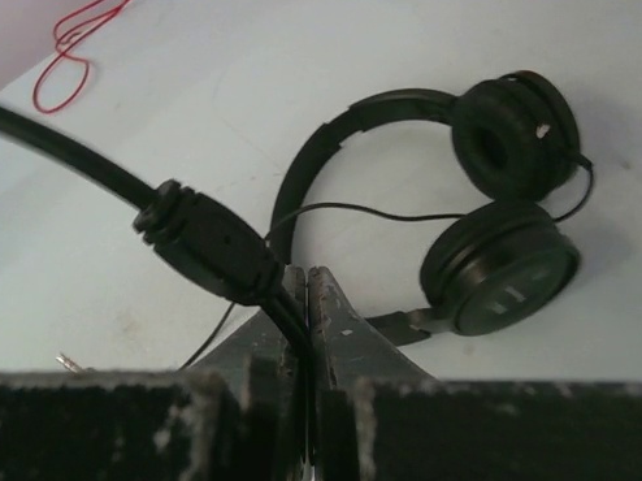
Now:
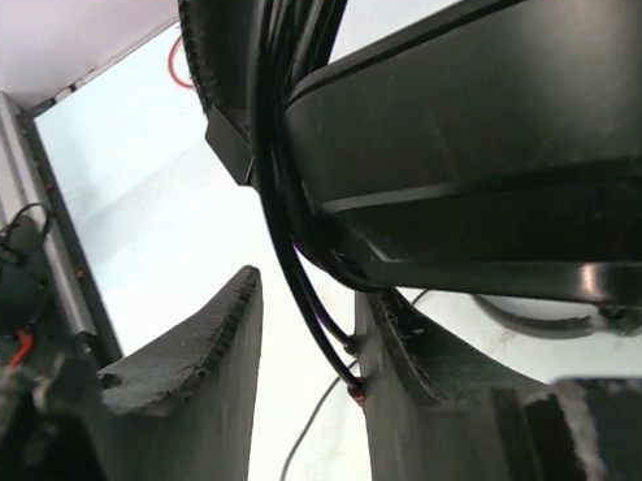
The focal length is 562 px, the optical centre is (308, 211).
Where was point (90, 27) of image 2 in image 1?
out of view
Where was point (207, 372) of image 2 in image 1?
on the gripper
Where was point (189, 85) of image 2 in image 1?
[49, 111]
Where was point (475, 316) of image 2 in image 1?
hidden
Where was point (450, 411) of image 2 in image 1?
on the gripper
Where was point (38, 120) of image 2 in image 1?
out of view
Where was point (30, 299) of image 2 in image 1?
out of view
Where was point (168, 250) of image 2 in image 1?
out of view
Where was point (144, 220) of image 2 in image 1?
out of view
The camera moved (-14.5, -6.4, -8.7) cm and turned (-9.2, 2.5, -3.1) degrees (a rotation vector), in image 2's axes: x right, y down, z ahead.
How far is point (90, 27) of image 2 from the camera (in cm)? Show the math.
Match in image 1: out of view, so can't triangulate
Depth: about 69.3 cm
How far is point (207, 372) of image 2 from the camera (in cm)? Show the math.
Match in image 1: it moves with the camera, so can't triangulate
Depth: about 8.4 cm
